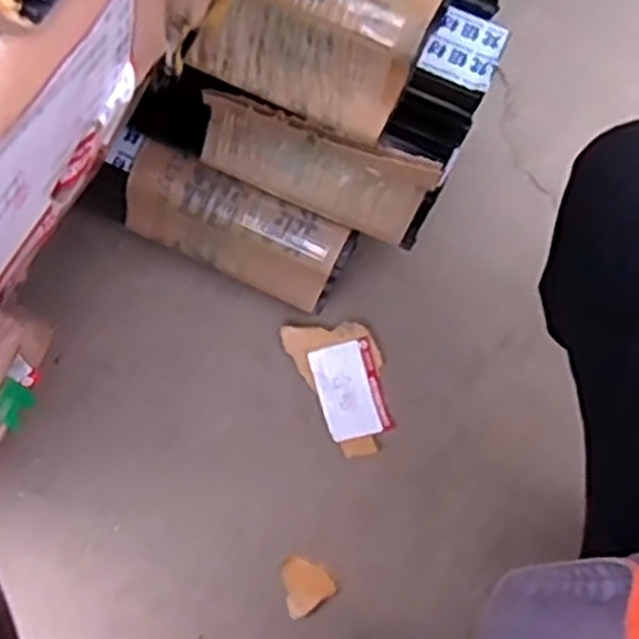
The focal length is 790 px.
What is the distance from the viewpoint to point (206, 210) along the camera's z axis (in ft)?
2.337

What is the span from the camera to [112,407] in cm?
74.9

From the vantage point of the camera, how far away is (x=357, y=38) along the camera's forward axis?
1.595 ft

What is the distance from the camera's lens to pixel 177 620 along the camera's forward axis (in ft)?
2.278

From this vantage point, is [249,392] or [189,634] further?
[249,392]

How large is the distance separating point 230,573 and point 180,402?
17.0 centimetres

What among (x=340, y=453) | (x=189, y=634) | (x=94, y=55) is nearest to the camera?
(x=94, y=55)

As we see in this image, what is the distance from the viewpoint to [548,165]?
2.973 ft

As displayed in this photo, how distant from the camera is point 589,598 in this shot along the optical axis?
1.048 feet

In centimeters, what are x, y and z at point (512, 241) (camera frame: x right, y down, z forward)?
(19.4, -7.7, 86.6)

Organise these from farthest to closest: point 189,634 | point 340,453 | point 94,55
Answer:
point 340,453, point 189,634, point 94,55

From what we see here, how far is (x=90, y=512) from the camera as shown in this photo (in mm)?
710

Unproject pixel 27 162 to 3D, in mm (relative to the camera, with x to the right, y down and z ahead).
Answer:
(-82, -44, 217)

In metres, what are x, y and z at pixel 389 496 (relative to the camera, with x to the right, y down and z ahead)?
(0.063, 0.170, 0.760)

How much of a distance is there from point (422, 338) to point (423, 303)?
36 mm

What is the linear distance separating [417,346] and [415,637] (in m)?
0.278

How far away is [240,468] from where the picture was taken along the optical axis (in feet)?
2.472

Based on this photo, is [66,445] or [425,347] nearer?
[66,445]

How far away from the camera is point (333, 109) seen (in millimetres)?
535

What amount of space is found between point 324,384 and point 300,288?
10.2 cm

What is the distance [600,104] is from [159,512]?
0.647 meters

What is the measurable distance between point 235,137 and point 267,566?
0.386 meters

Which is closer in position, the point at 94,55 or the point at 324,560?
the point at 94,55
